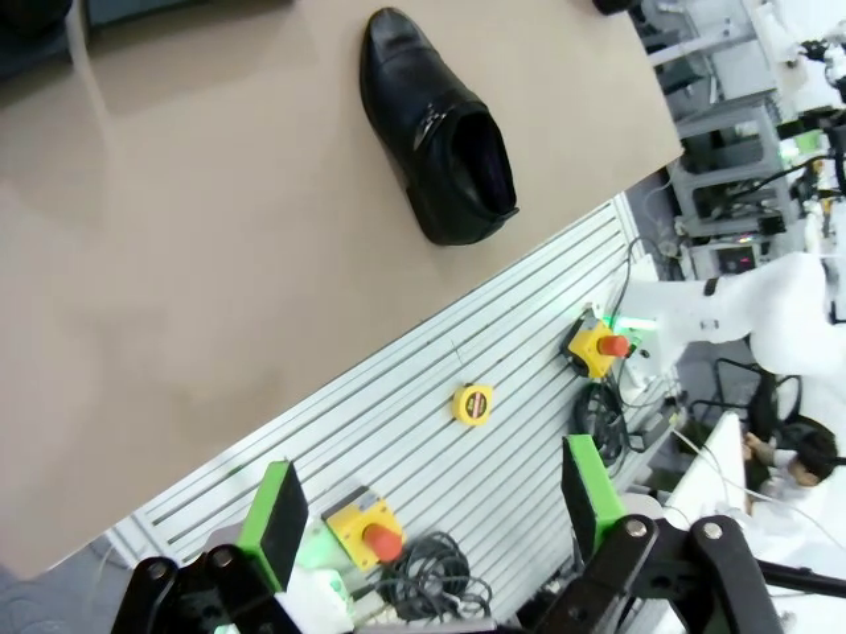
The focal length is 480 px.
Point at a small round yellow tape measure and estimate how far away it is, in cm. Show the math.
Location: (473, 399)
Edge pixels: (470, 424), (474, 384)
Size in pixels = sqrt((474 - 470)^2 + (424 - 384)^2) = 40 px
True size: about 5.8 cm
Distance = focal length * true size / size in pixels = 480 * 5.8 / 40 = 69.6 cm
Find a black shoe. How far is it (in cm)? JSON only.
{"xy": [442, 135], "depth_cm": 41.5}
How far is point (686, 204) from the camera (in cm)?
249.7
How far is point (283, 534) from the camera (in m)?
0.119
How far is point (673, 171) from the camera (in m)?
2.513
